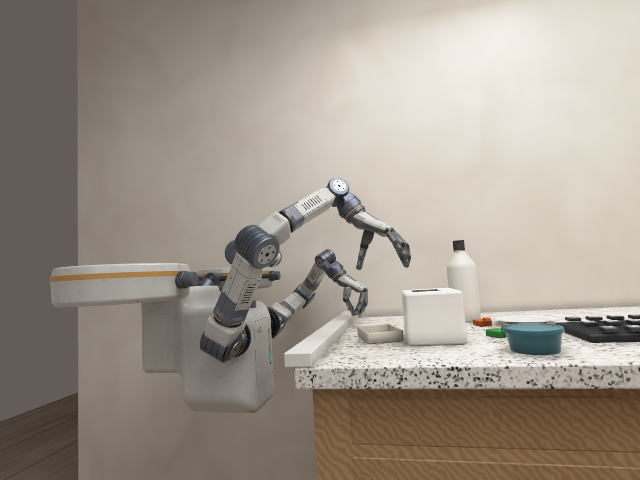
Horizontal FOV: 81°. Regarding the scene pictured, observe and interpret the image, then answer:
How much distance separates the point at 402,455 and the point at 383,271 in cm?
87.3

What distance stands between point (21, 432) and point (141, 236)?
2413mm

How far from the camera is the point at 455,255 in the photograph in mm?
1305

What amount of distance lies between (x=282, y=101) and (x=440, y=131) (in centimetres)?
73.0

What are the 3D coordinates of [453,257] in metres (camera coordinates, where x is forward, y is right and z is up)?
(1.308, 0.464, -0.061)

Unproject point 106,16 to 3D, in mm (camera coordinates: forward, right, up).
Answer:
(2016, -1144, 1198)

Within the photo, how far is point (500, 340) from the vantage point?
93.1 centimetres

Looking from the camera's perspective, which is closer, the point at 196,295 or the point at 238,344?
the point at 238,344

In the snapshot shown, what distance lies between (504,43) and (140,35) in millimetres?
1766

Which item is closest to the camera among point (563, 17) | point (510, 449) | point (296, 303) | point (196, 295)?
point (510, 449)

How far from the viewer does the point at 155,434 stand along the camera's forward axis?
1763 mm

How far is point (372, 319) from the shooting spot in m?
1.510

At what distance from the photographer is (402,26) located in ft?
5.467

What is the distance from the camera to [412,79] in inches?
64.49

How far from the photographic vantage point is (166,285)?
81.7 centimetres

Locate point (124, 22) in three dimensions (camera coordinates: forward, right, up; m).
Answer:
(1.988, -1.033, 1.149)

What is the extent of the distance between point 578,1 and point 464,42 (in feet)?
1.486

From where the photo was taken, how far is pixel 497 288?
1.499m

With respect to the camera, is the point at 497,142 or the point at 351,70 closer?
the point at 497,142

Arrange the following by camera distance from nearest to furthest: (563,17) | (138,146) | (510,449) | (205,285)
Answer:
1. (510,449)
2. (205,285)
3. (563,17)
4. (138,146)

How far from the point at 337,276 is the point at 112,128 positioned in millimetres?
1478

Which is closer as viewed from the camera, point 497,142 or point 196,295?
point 196,295

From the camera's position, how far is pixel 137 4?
1.980 metres
